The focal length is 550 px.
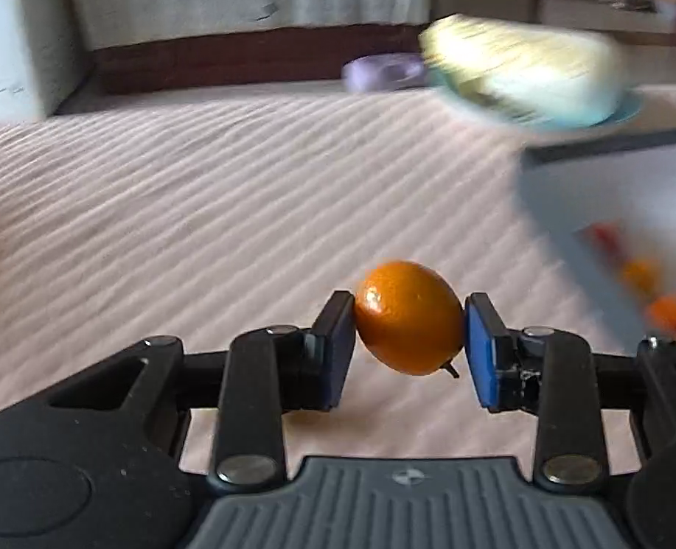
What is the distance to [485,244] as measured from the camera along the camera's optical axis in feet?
1.16

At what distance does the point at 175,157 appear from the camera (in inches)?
18.42

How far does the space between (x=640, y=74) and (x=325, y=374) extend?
7.625 feet

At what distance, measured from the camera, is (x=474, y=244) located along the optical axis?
1.159 feet

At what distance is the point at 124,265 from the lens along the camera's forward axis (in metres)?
0.36

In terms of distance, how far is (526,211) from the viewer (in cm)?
36.8

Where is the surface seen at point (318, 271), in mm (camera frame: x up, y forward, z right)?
(2, 344, -12)

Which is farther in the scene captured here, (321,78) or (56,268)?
(321,78)

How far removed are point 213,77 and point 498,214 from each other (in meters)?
1.62

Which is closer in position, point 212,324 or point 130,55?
point 212,324

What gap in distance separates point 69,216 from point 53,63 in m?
1.62

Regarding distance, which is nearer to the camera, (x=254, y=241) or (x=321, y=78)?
(x=254, y=241)

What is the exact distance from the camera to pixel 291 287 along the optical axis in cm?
33.4

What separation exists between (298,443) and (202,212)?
0.21 m

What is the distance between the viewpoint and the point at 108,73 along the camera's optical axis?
1776 millimetres

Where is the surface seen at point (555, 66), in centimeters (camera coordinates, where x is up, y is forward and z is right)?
(17.9, 43.0, 18.9)

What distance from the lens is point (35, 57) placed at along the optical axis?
1541mm

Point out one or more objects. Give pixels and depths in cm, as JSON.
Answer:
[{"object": "pink cover", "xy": [116, 231], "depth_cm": 38.7}]
